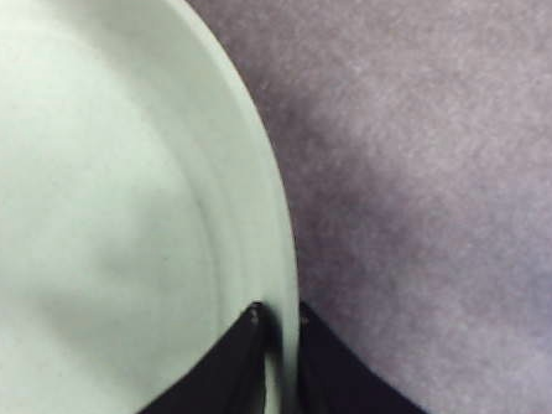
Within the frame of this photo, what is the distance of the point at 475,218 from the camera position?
0.156m

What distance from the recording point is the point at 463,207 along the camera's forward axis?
0.156m

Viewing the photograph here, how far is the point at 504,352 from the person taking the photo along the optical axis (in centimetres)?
15.4

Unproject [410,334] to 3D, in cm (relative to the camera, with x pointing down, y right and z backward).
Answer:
(3.6, 3.8, -15.7)

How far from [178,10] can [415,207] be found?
8.1 cm

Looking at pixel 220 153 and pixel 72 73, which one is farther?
pixel 72 73

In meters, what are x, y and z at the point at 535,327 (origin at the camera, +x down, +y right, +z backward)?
(0.033, 0.071, -0.153)

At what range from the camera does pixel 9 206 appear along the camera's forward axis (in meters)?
0.165

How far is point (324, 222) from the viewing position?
0.160 m

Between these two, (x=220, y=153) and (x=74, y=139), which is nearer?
(x=220, y=153)

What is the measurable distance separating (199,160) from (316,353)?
0.223 ft

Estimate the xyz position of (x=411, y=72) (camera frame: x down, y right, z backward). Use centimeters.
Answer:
(-3.8, 3.8, -15.9)

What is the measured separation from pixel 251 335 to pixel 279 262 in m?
0.016

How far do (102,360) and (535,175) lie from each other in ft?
0.432

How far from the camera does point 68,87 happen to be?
0.537ft

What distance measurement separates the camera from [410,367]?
157 mm

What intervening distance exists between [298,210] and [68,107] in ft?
0.240

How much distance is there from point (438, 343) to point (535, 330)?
26 mm

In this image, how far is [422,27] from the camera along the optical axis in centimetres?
15.9

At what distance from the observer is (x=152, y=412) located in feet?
0.275
